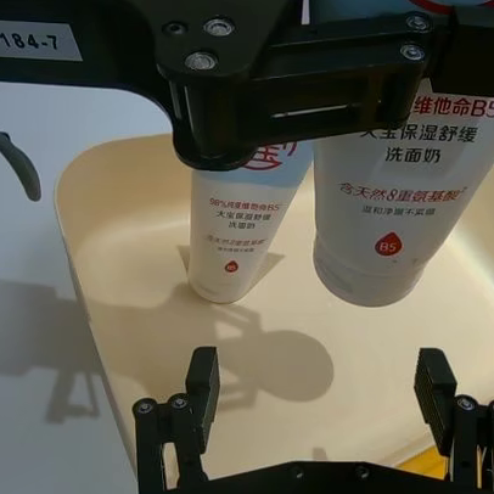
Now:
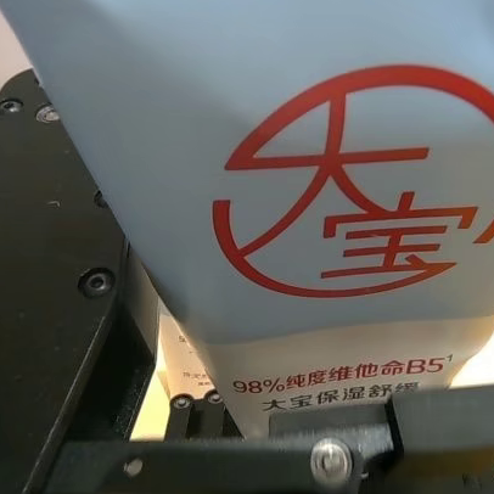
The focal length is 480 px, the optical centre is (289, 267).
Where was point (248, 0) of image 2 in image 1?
out of view
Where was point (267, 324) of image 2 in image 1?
hidden
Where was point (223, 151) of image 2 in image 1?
out of view
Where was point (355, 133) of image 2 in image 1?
out of view
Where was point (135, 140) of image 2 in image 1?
out of view
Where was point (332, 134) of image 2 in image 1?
out of view
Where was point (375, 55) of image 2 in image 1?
out of view
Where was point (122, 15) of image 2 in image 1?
out of view
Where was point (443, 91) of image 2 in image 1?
out of view
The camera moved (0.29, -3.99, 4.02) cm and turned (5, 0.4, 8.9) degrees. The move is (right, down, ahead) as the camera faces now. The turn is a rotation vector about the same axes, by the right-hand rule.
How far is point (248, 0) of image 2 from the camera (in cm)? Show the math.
Match in image 1: out of view, so can't triangulate
Depth by eye ≈ 5.8 cm
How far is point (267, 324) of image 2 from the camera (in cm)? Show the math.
Match in image 1: hidden, so can't triangulate
Depth by eye ≈ 11.0 cm
